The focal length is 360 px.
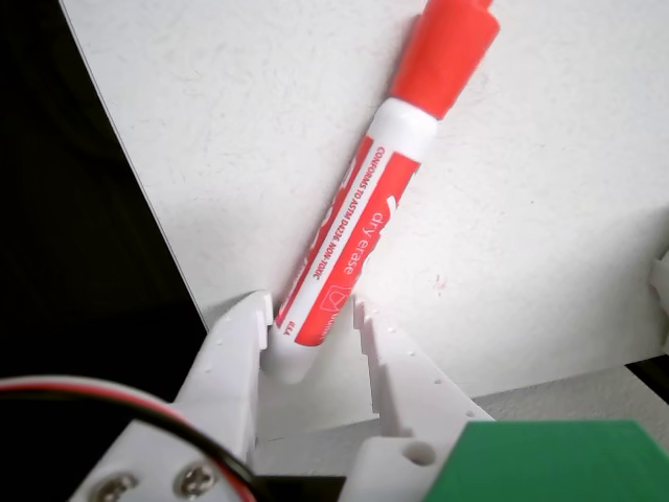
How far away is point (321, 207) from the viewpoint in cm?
14.5
